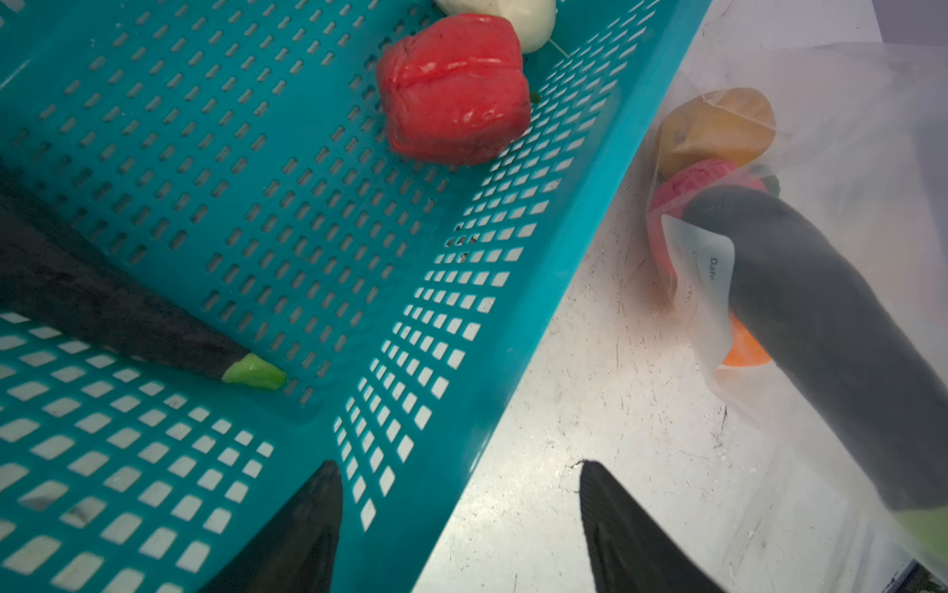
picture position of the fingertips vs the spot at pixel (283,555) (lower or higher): Higher.
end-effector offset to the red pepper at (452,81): Left by 0.1 inches, up by 3.9 inches, forward by 4.7 inches.
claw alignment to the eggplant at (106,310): Left by 5.6 inches, up by 0.9 inches.
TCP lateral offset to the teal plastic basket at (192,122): Left by 5.4 inches.
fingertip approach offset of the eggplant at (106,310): 2.2 inches.
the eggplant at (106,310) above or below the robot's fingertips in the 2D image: Above.
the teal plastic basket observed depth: 6.7 inches.
